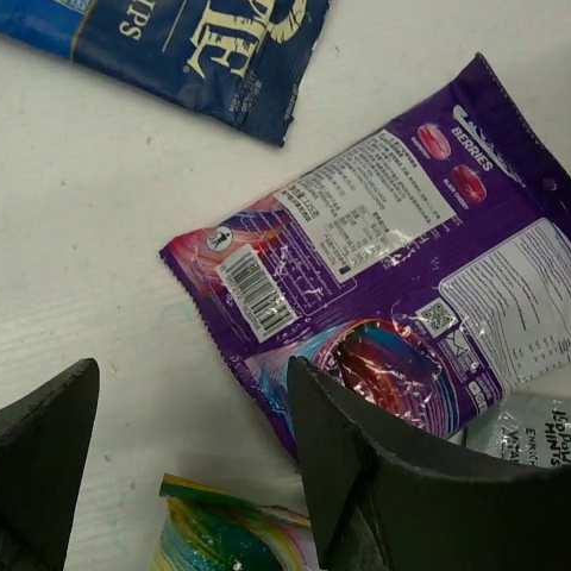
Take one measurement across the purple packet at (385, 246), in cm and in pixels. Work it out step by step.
True size ≈ 11.8 cm
Edge pixels: (332, 158), (484, 410)
Size in the image = √((484 − 332)² + (410 − 158)²) = 294 px
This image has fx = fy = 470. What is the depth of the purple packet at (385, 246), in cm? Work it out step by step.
Depth = focal length × true size / size in the image = 470 × 11.8 / 294 = 18.9 cm
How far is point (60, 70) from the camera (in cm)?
22.0
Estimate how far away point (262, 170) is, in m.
0.214
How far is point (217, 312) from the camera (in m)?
0.192
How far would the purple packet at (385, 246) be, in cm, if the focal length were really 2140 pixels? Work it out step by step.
Depth = focal length × true size / size in the image = 2140 × 11.8 / 294 = 85.9 cm
